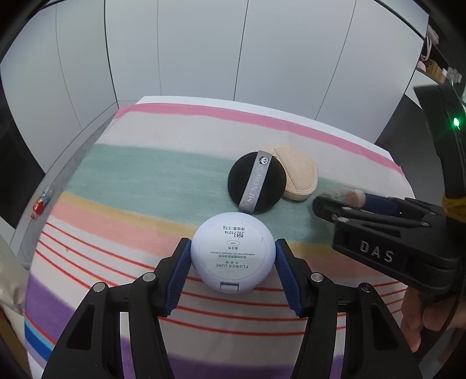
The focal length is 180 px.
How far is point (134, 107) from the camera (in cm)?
24.8
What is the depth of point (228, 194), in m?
0.17
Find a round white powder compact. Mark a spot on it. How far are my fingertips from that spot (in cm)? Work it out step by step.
Where the fingertips would meet: pixel (231, 243), depth: about 13.1 cm
Round white powder compact: pixel (233, 256), depth: about 10.6 cm
Ahead = object depth - fingertip depth = 10.6 - 13.1 = -2.5 cm
Right of the fingertips: about 0.1 cm
Down from the fingertips: about 0.2 cm
Straight-line distance = sqrt(ahead^2 + right^2 + down^2) = sqrt((-2.5)^2 + 0.1^2 + 0.2^2) = 2.5 cm
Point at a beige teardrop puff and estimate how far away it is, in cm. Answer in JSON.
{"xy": [300, 175], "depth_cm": 16.8}
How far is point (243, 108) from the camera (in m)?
0.26
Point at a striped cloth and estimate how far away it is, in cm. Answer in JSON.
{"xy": [146, 175], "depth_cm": 16.9}
